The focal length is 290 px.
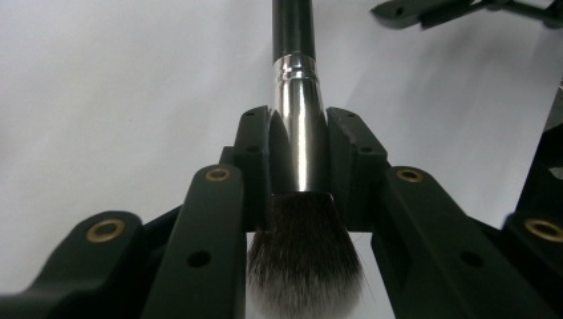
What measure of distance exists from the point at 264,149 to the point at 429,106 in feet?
0.520

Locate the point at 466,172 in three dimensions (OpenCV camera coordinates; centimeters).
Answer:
(12.2, 0.8, 18.9)

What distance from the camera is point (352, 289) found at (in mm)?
77

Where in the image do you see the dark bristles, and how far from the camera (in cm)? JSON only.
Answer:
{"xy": [302, 259], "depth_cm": 7.6}

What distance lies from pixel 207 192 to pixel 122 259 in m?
0.023

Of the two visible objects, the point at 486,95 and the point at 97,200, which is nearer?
the point at 97,200

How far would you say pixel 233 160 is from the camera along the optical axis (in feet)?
0.288

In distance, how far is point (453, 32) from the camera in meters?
0.217

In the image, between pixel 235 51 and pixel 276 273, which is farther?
pixel 235 51

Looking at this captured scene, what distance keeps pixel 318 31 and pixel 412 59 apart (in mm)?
71

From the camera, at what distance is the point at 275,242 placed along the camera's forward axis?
0.079 m

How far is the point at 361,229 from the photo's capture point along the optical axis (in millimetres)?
86

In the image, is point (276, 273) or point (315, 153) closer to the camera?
point (276, 273)

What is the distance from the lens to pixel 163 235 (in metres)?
0.073

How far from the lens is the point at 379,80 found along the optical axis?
7.63 inches

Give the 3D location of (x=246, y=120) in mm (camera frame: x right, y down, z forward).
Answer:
(-12, -14, 102)

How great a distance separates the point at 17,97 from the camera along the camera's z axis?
0.491 ft

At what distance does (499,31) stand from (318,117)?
0.724 ft
